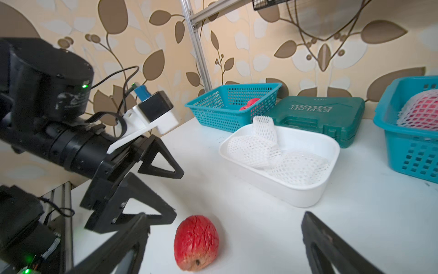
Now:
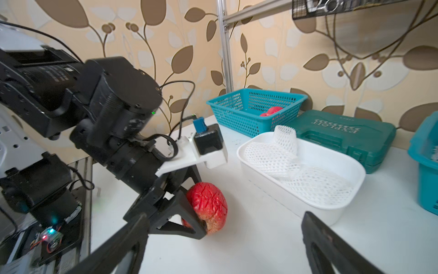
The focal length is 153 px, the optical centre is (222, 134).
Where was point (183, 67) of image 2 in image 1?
[156, 72]
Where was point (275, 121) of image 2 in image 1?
[254, 112]
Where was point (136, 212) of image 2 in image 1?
moved
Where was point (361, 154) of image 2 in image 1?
[335, 130]
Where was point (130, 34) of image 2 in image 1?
[91, 46]
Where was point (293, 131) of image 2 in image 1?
[270, 120]
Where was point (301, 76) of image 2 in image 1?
[273, 65]
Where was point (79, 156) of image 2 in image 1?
[55, 183]
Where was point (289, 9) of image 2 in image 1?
[251, 1]
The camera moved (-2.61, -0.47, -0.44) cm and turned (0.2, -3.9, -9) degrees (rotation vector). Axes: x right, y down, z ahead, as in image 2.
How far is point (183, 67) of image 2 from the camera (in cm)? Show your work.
Match in image 1: (156, 72)
Lens distortion: small
With the camera's turn undone = (156, 72) rotated by (-0.2, 3.9, 9) degrees = (178, 66)
Shift in x = 178 - 183 = -5 px, too small to triangulate
Depth by eye ≈ 75.7 cm
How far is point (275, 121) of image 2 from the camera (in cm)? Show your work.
Match in image 1: (254, 112)
Lens distortion: small
With the camera's turn undone = (254, 112) rotated by (-0.2, 3.9, 9) degrees = (268, 118)
Shift in x = 268 - 275 = -7 px, too small to triangulate
Depth by eye ≈ 49.6 cm
